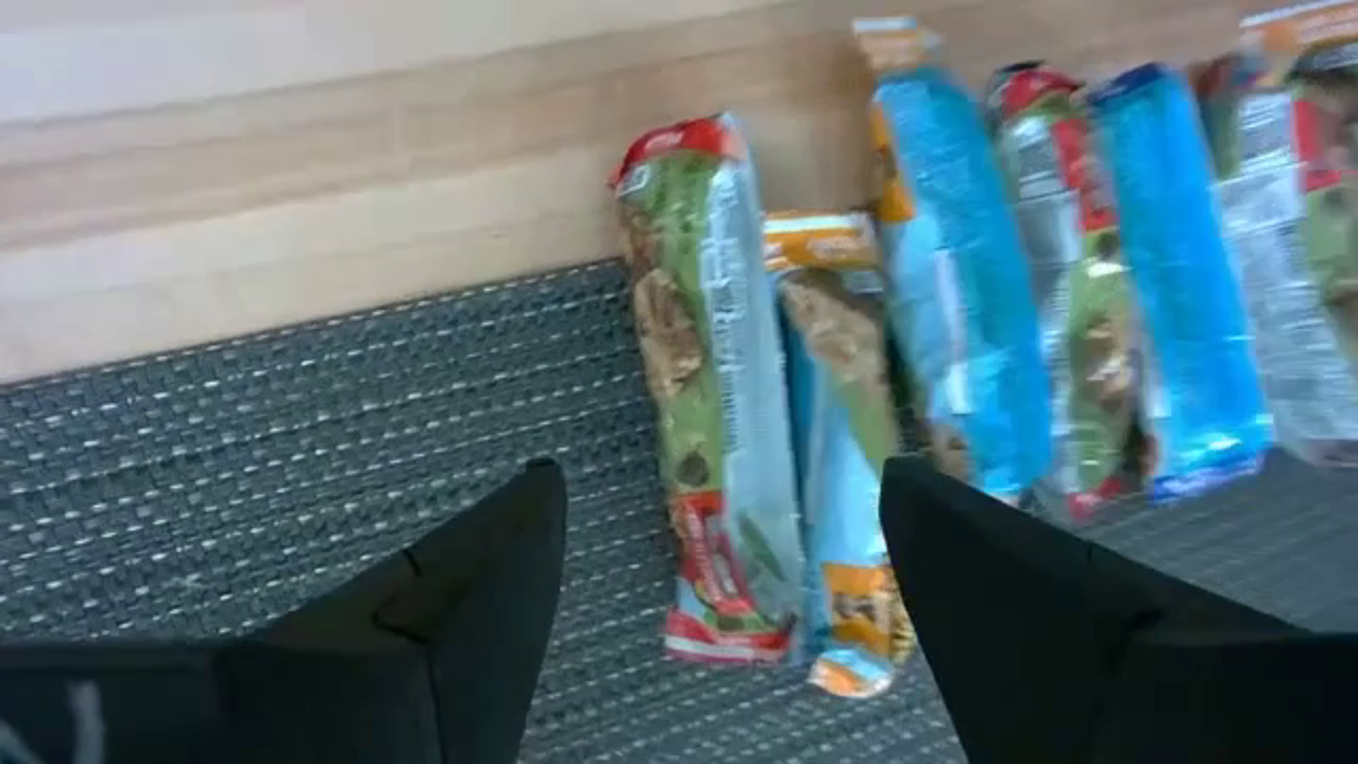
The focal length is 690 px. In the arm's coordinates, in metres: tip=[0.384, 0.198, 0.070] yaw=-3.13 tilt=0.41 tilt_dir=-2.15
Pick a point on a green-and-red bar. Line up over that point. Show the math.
Green-and-red bar: at (707, 393)
Going straight down, the gripper lands at: (672, 455)
Gap right in the picture ≈ 0.007 m
Gap up in the picture ≈ 0.014 m
Picture right, in the arm's axes = (cos(yaw), sin(yaw)) = (cos(-3.13), sin(-3.13)) = (-1.000, -0.012)
Picture up, in the arm's axes = (-sin(yaw), cos(yaw)) = (0.012, -1.000)
Move = gap right × picture right + gap up × picture up = 0.007 × (-1.000, -0.012) + 0.014 × (0.012, -1.000) = (-0.007, -0.014) m
New position = tip + move = (0.384, 0.198) + (-0.007, -0.014) = (0.377, 0.184) m
Length of the move = √((-0.007)² + (-0.014)²) = 0.016 m
Already lined up (within 0.02 m)? 0.016 < 0.02, so yes
